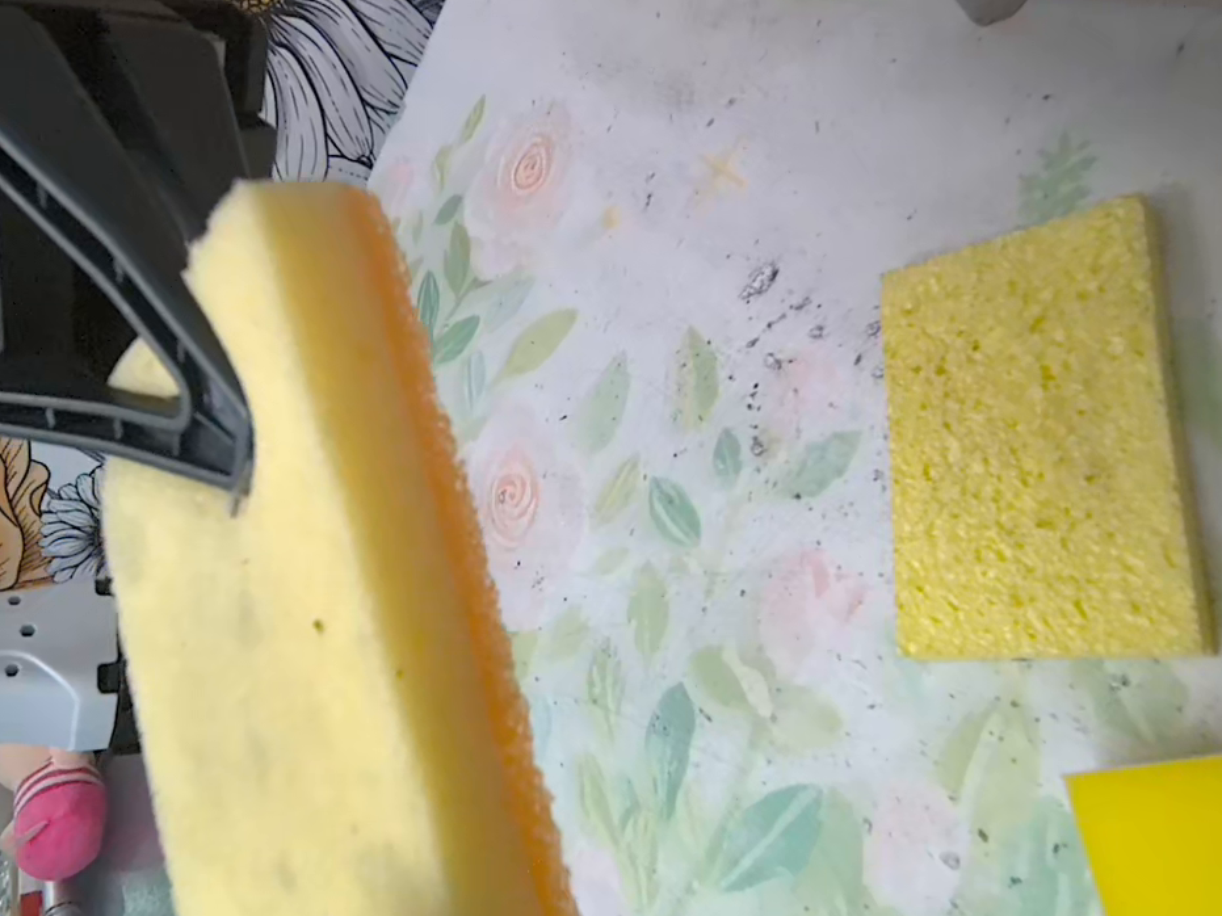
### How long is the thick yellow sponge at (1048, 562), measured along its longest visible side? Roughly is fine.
118 mm

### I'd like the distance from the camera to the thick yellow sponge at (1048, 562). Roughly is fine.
247 mm

